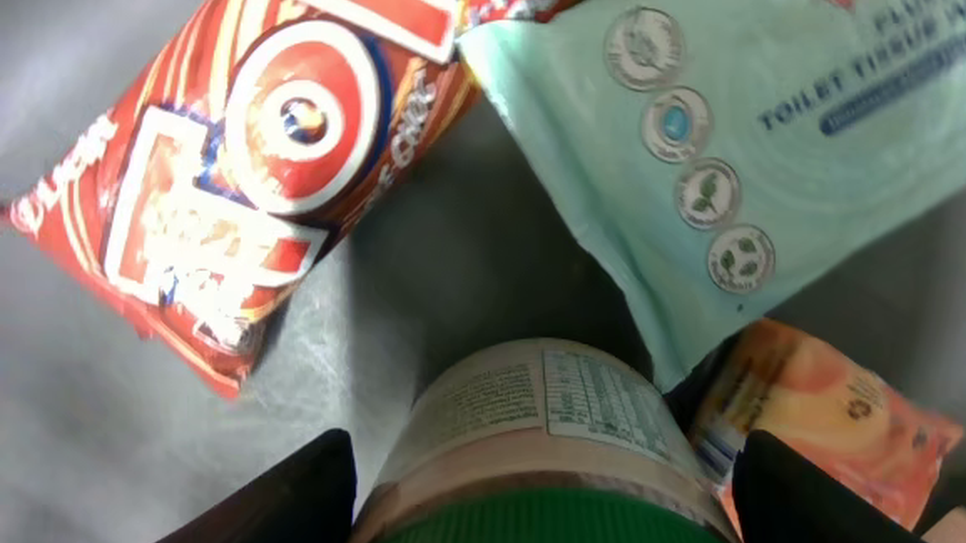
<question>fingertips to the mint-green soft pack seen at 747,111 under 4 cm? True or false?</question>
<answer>false</answer>
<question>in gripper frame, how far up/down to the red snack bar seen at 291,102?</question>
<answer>5.8 cm up</answer>
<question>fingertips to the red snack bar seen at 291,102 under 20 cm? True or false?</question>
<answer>true</answer>
